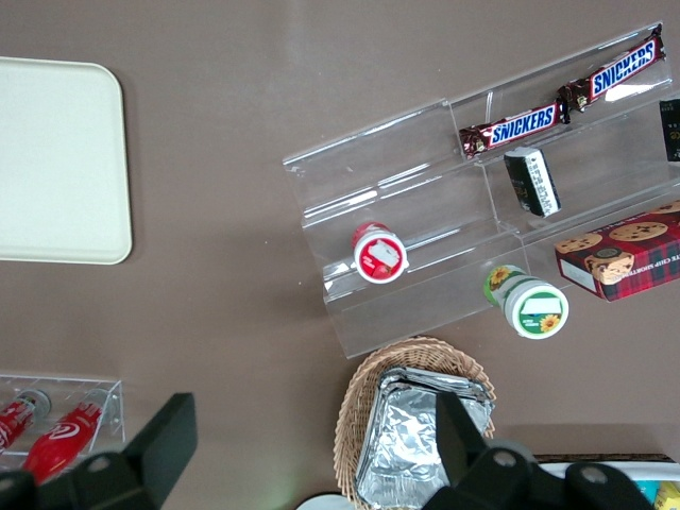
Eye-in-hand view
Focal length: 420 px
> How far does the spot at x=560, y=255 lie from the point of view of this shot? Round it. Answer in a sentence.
The estimated depth of the spot at x=560, y=255 from the camera is 45 centimetres.
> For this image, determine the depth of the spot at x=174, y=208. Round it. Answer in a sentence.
From where the picture was taken, the spot at x=174, y=208 is about 57 centimetres away.
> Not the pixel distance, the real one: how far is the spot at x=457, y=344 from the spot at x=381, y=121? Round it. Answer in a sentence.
A straight line from the spot at x=457, y=344 to the spot at x=381, y=121 would be 34 centimetres long.
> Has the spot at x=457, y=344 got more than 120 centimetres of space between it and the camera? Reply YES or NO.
NO
